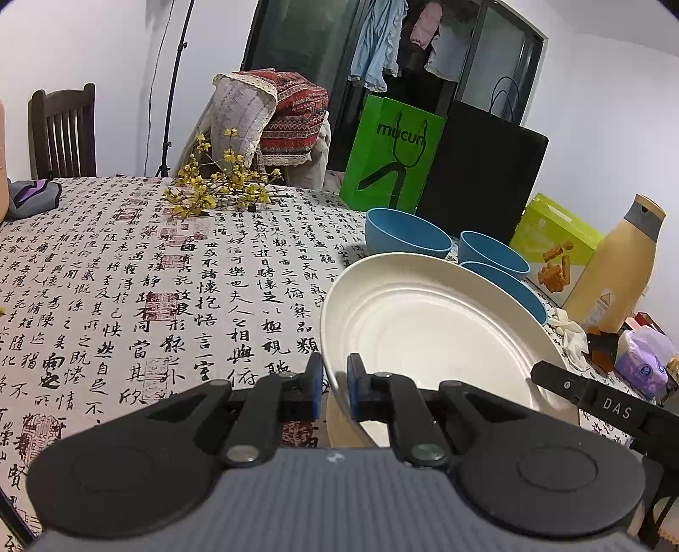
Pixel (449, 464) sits 0.054 m from the camera.
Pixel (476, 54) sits 1.884 m from the camera.
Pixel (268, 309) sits 0.362 m from the camera.
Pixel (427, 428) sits 0.067 m from the camera.
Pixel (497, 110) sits 2.255 m from the camera.
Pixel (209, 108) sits 1.041 m from the camera.
